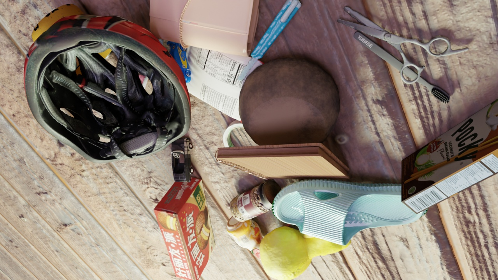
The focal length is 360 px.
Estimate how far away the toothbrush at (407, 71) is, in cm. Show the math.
Edge pixels: (353, 34), (449, 101)
Physical span parallel to the image plane ≈ 16.6 cm
Span in the image = √((449 - 353)² + (101 - 34)²) = 117 px
Depth = focal length × physical span / span in the image = 360 × 16.6 / 117 = 51.1 cm
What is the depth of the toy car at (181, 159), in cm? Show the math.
Edge pixels: (181, 137), (183, 182)
Physical span parallel to the image plane ≈ 9.2 cm
Span in the image = √((183 - 181)² + (182 - 137)²) = 45 px
Depth = focal length × physical span / span in the image = 360 × 9.2 / 45 = 73.6 cm
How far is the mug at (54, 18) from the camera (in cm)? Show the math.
Edge pixels: (31, 35), (114, 56)
Physical span parallel to the image plane ≈ 15.4 cm
Span in the image = √((114 - 31)² + (56 - 35)²) = 86 px
Depth = focal length × physical span / span in the image = 360 × 15.4 / 86 = 64.5 cm
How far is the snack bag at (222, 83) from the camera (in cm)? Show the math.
Edge pixels: (248, 56), (237, 120)
Physical span parallel to the image plane ≈ 10.9 cm
Span in the image = √((248 - 237)² + (120 - 56)²) = 65 px
Depth = focal length × physical span / span in the image = 360 × 10.9 / 65 = 60.4 cm
